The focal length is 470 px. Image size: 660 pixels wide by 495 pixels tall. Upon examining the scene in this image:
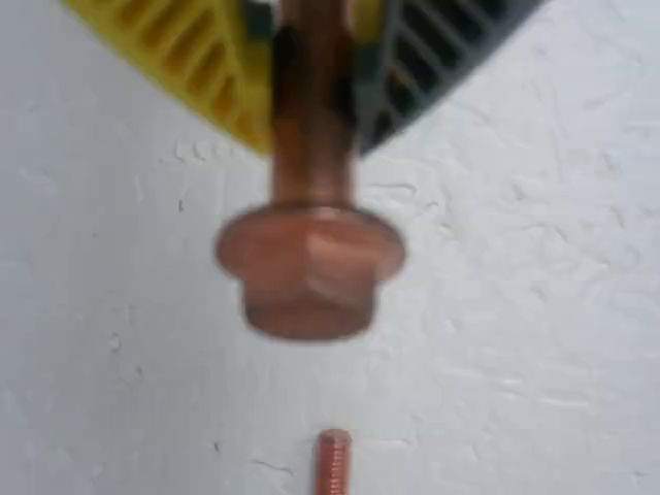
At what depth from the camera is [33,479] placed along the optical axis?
0.244 meters

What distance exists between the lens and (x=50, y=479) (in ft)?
0.799

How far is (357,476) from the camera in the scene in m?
0.236

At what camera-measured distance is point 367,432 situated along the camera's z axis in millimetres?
240

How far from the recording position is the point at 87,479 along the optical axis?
242 millimetres

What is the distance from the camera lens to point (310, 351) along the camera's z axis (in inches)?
9.86

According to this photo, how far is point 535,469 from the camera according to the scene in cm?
23.2
